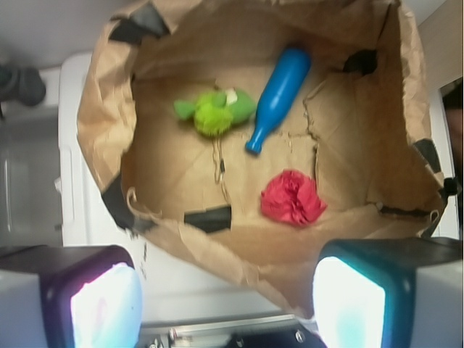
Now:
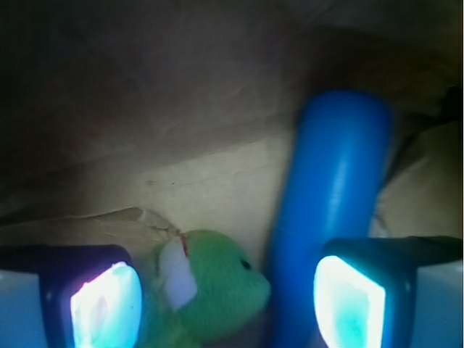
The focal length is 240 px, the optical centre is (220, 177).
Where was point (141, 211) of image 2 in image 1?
[211, 84]
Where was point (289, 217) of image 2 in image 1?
[266, 91]
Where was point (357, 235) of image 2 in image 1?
[288, 98]
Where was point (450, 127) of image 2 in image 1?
[347, 75]
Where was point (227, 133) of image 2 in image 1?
[250, 59]
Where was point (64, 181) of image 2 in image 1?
[184, 66]
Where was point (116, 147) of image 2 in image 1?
[207, 56]
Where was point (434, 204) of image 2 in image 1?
[332, 106]
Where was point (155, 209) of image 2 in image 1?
[216, 84]
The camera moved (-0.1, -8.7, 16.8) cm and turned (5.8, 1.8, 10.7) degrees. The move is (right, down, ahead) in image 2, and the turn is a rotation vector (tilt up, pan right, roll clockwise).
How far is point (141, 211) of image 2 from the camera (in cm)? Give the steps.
In image 1: (211, 84)
Lens distortion: small
Without the rotation = (211, 84) rotated by (-5.8, -1.8, -10.7) degrees = (189, 114)
Shift in y = 114 − 211 = -97 px
Pixels from centre = 114 − 177 = -63 px
Depth = (focal length × move down − pixels from centre × move ahead) / shift = (240 × (-8.7) − (-63) × 16.8) / (-97) = (-2088 − (-1058.4)) / (-97) = -1029.6 / (-97) = 10.6 cm
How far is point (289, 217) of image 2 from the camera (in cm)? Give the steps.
In image 1: (266, 91)
Lens distortion: small
Without the rotation = (266, 91) rotated by (-5.8, -1.8, -10.7) degrees = (243, 112)
Shift in y = 112 − 217 = -105 px
Pixels from centre = 112 − 177 = -65 px
Depth = (focal length × move down − pixels from centre × move ahead) / shift = (240 × (-8.7) − (-65) × 16.8) / (-105) = (-2088 − (-1092)) / (-105) = -996 / (-105) = 9.5 cm
